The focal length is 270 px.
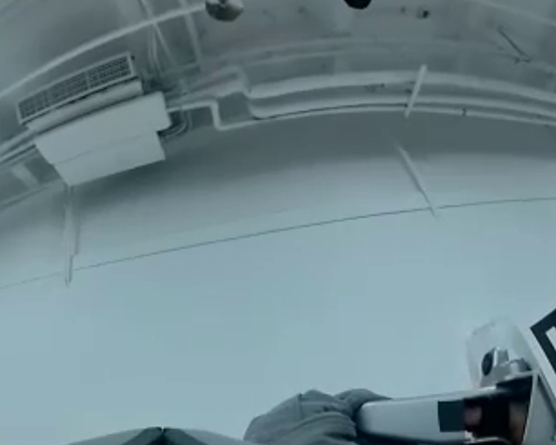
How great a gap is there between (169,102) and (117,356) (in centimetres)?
172.2

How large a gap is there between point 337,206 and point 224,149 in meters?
1.021

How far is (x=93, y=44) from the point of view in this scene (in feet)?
4.378

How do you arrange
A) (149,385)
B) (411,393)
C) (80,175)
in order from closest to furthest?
(149,385), (411,393), (80,175)

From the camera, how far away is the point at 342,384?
53.83 inches

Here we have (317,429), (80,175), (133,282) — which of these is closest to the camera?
(317,429)

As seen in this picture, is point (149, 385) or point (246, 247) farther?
point (246, 247)

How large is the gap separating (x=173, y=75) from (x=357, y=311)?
1983 millimetres

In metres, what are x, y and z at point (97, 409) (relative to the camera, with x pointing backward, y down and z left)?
(-1.094, 1.081, 0.978)

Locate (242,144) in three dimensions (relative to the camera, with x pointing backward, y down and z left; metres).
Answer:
(-2.399, -0.664, 0.273)

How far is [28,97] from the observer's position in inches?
53.34

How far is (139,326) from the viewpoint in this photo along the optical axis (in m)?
1.434

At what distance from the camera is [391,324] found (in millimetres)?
1585

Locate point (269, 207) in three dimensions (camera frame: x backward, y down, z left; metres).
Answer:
(-2.010, -0.101, 0.055)

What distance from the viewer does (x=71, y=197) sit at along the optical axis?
1.957m

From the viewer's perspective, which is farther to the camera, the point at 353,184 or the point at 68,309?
the point at 353,184

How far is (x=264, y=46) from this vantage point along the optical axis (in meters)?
2.042

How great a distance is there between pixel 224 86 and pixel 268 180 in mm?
728

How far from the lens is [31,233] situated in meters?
1.815

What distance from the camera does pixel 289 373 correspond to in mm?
1373

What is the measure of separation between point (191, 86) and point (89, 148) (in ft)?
2.794

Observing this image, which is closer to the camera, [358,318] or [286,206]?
[358,318]

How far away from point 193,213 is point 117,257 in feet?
2.124
